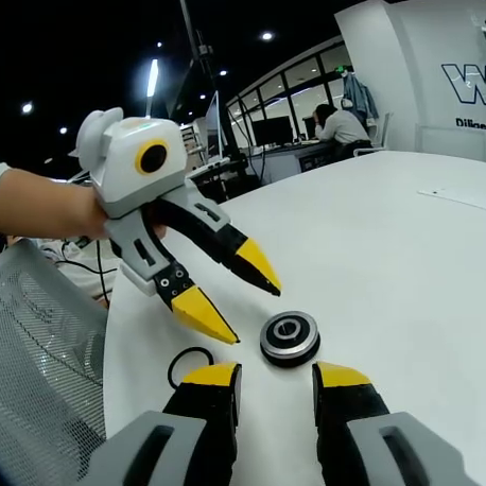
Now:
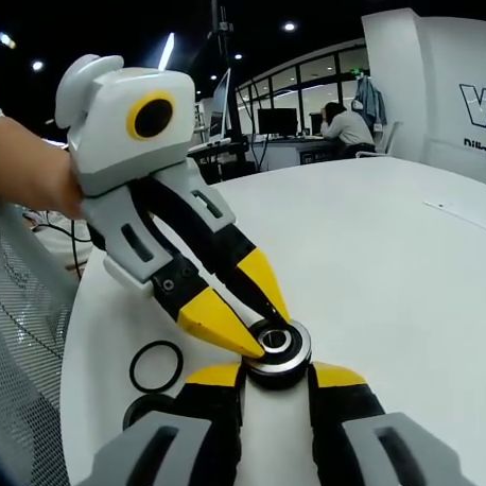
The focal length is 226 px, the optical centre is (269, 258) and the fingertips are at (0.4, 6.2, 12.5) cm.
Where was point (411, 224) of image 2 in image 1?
[406, 215]
